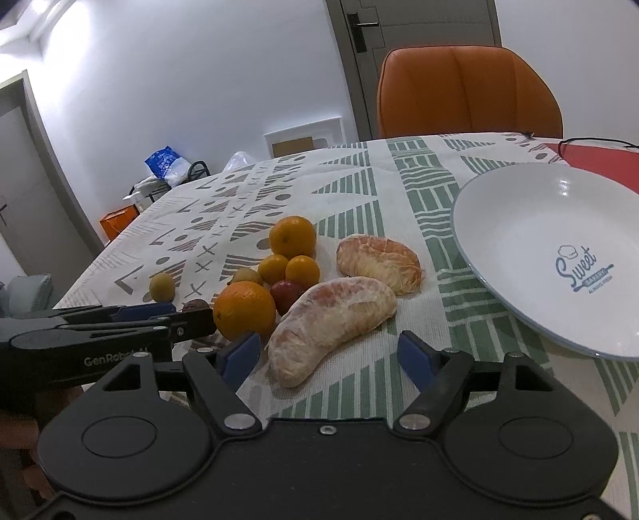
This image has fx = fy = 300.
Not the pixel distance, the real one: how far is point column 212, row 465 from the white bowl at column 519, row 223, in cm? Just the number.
24.4

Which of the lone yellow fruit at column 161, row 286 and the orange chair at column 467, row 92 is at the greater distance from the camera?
orange chair

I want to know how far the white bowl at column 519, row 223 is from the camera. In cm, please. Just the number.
20.0

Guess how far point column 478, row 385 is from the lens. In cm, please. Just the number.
8.0

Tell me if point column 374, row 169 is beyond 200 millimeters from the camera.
yes

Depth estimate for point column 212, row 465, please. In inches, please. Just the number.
1.7

